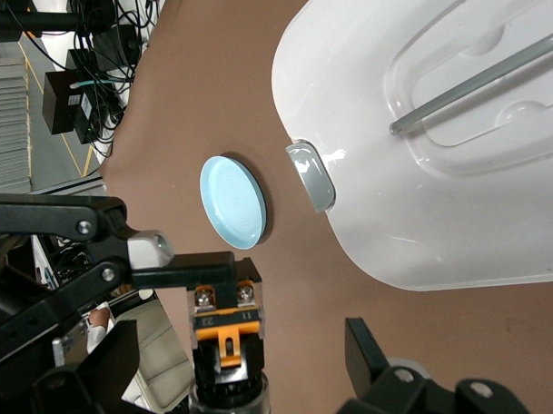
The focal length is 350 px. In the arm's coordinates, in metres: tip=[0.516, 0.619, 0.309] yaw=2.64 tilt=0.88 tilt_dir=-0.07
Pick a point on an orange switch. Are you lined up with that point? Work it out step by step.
Orange switch: pixel (228, 333)
Spot straight below the gripper: (402, 216)
Error right in the image ≈ -0.030 m
Error up in the image ≈ -0.038 m
Image right, in the arm's axes = (cos(yaw), sin(yaw)) = (cos(2.64), sin(2.64)) = (-0.877, 0.481)
Image up, in the arm's axes = (-sin(yaw), cos(yaw)) = (-0.481, -0.877)
Move = error right · image right + error up · image up = -0.030 · (-0.877, 0.481) + (-0.038) · (-0.481, -0.877) = (0.045, 0.019) m
New position = tip + move = (0.516, 0.619) + (0.045, 0.019) = (0.561, 0.638) m
Length of the move = √(0.045² + 0.019²) = 0.049 m
Lined up (within 0.02 m)? 0.049 ≥ 0.02, so no
